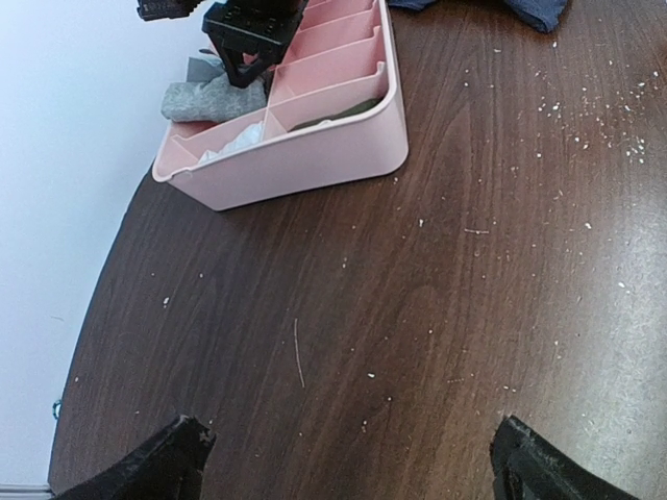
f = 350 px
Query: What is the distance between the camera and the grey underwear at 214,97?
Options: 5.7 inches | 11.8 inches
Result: 11.8 inches
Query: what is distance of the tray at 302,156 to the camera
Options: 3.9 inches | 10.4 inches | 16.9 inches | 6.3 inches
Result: 10.4 inches
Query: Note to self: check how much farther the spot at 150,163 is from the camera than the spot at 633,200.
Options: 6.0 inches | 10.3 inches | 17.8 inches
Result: 10.3 inches
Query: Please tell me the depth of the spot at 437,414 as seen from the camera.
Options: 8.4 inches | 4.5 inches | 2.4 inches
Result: 8.4 inches
